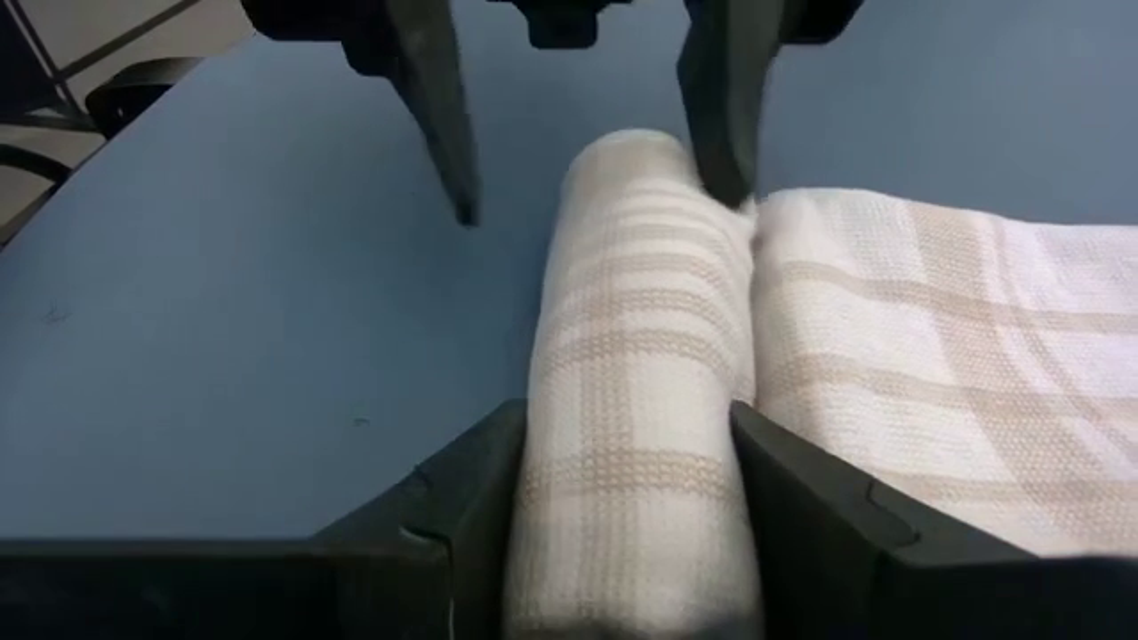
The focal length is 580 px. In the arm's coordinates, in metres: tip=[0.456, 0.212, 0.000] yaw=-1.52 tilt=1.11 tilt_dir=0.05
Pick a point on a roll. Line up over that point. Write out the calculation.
Roll: pixel (633, 384)
Going straight down, the gripper lands at: (625, 420)
Gap right in the picture ~ -0.001 m
Gap up in the picture ~ -0.007 m (measured in the arm's xy plane; from this camera angle, the point appears above the landing spot)
Picture right, in the arm's axes = (cos(yaw), sin(yaw)) = (cos(-1.52), sin(-1.52)) = (0.051, -0.999)
Picture up, in the arm's axes = (-sin(yaw), cos(yaw)) = (0.999, 0.051)
Move = gap right * picture right + gap up * picture up = -0.001 * (0.051, -0.999) + (-0.007) * (0.999, 0.051) = (-0.007, 0.001) m
Goal = tip + move = (0.456, 0.212) + (-0.007, 0.001) = (0.449, 0.213) m
Length of the move = sqrt((-0.007)**2 + 0.001**2) = 0.007 m
Lined up before moving (within 0.02 m)? 0.007 < 0.02, so yes
